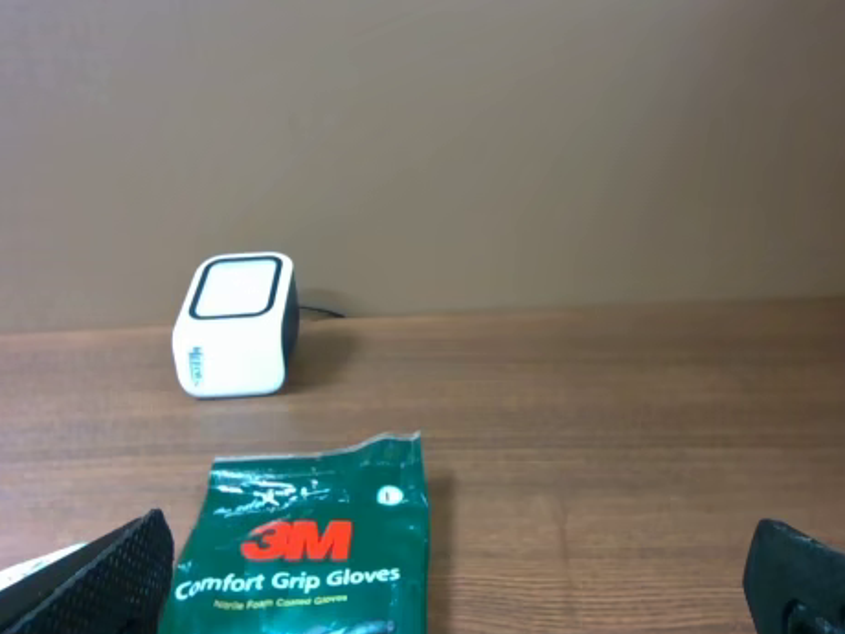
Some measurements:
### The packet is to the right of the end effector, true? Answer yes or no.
no

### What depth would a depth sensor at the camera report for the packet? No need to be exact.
around 12 inches

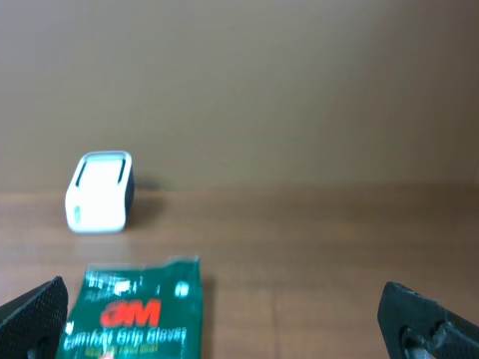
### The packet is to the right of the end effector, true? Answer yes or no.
no

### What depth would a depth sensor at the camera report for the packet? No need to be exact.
around 12 inches

